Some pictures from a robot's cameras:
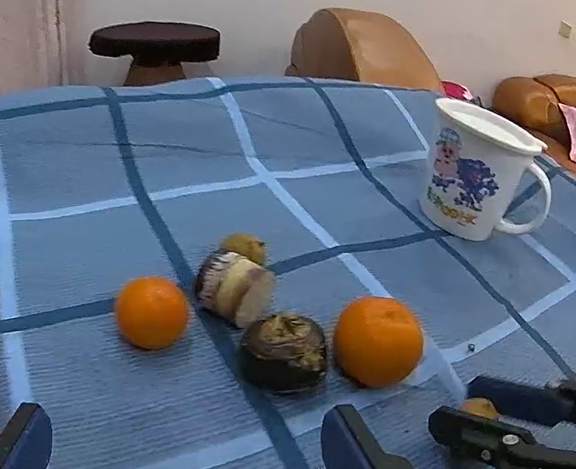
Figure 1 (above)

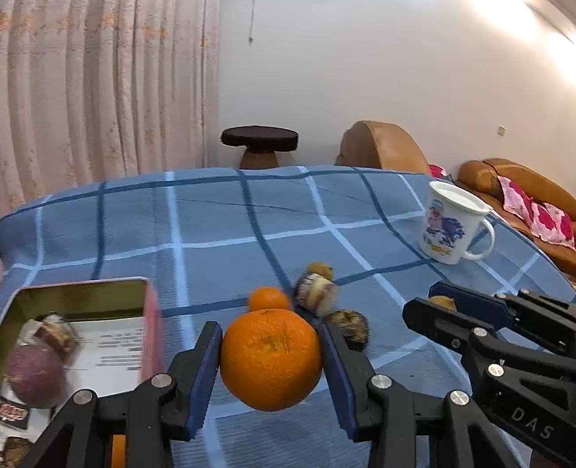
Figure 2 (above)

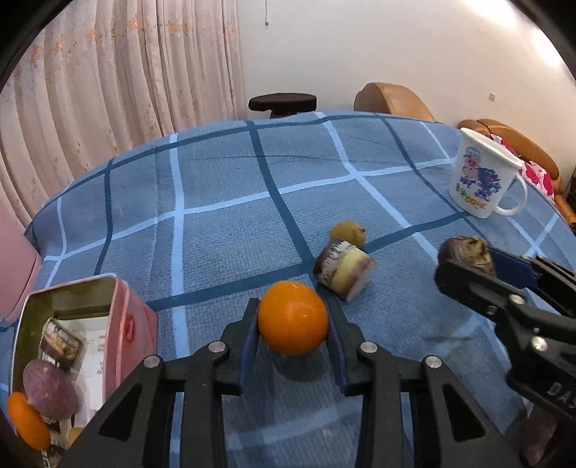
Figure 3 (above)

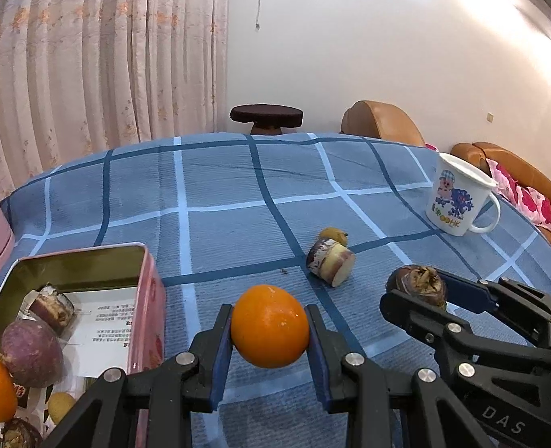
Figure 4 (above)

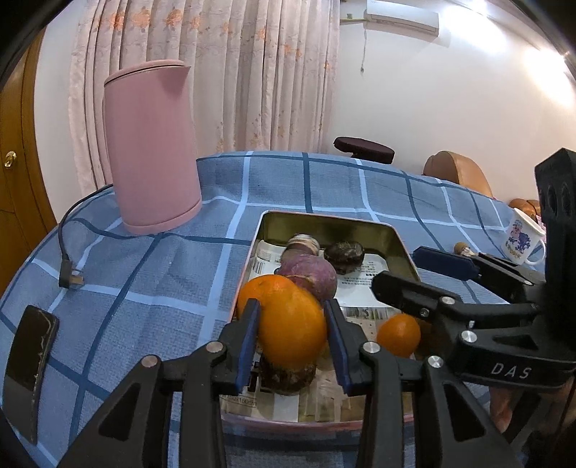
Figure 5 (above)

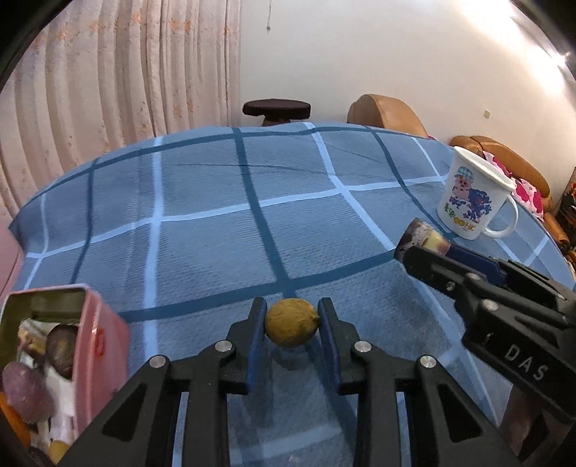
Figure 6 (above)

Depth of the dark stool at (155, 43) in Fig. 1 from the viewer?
The distance from the camera to the dark stool at (155, 43) in Fig. 1 is 71.9 in.
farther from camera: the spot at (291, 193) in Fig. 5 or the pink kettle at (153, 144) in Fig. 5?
Measured from the camera, the farther of the spot at (291, 193) in Fig. 5 and the pink kettle at (153, 144) in Fig. 5 is the spot at (291, 193) in Fig. 5.
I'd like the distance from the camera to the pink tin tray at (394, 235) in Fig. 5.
The camera sees the pink tin tray at (394, 235) in Fig. 5 at a depth of 8.9 in.
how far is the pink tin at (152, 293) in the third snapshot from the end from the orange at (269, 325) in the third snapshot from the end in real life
The orange at (269, 325) in the third snapshot from the end and the pink tin at (152, 293) in the third snapshot from the end sit about 3.7 in from each other.
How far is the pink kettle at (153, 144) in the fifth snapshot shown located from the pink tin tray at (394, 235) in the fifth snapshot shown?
The pink tin tray at (394, 235) in the fifth snapshot shown lies at a distance from the pink kettle at (153, 144) in the fifth snapshot shown of about 11.8 in.
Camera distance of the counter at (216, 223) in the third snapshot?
The distance between the lens and the counter at (216, 223) in the third snapshot is 8.0 in.
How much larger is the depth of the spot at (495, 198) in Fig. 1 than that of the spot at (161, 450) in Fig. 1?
From the viewpoint, the spot at (495, 198) in Fig. 1 is farther than the spot at (161, 450) in Fig. 1 by approximately 7.1 in.
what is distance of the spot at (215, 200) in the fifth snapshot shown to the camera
The distance from the camera to the spot at (215, 200) in the fifth snapshot shown is 13.2 in.
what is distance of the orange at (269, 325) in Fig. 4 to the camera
The z-distance from the camera to the orange at (269, 325) in Fig. 4 is 3.6 in.
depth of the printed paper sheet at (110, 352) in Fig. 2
The distance from the camera to the printed paper sheet at (110, 352) in Fig. 2 is 6.9 in.
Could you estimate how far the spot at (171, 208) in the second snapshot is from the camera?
The camera's distance to the spot at (171, 208) in the second snapshot comes out to 13.5 in.
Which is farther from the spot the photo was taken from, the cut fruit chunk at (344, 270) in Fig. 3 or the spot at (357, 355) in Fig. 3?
Depth comparison of the cut fruit chunk at (344, 270) in Fig. 3 and the spot at (357, 355) in Fig. 3: the farther is the cut fruit chunk at (344, 270) in Fig. 3.
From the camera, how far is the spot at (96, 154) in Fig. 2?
The z-distance from the camera to the spot at (96, 154) in Fig. 2 is 42.6 in.
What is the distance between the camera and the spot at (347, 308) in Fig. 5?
From where the picture was taken, the spot at (347, 308) in Fig. 5 is about 7.7 in away.
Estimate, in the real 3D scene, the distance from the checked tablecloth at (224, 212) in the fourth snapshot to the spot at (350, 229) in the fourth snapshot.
From the checked tablecloth at (224, 212) in the fourth snapshot to the spot at (350, 229) in the fourth snapshot it is 5.7 in.
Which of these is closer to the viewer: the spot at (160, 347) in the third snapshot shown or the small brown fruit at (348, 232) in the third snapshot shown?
Looking at the spot at (160, 347) in the third snapshot shown and the small brown fruit at (348, 232) in the third snapshot shown, the camera sits closer to the spot at (160, 347) in the third snapshot shown.
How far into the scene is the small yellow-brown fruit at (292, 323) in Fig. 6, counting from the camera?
The small yellow-brown fruit at (292, 323) in Fig. 6 appears at a camera distance of 4.1 in.
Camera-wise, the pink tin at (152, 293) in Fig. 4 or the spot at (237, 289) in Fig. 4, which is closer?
Of the pink tin at (152, 293) in Fig. 4 and the spot at (237, 289) in Fig. 4, the camera is closer to the pink tin at (152, 293) in Fig. 4.
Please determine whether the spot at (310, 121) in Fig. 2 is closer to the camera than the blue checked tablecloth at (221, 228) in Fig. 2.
Nope.
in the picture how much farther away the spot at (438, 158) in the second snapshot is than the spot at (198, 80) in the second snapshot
How much farther the spot at (438, 158) in the second snapshot is than the spot at (198, 80) in the second snapshot from the camera: 19.4 in.
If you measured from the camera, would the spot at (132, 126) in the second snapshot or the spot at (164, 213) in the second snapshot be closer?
Of the spot at (164, 213) in the second snapshot and the spot at (132, 126) in the second snapshot, the one nearer the lens is the spot at (164, 213) in the second snapshot.
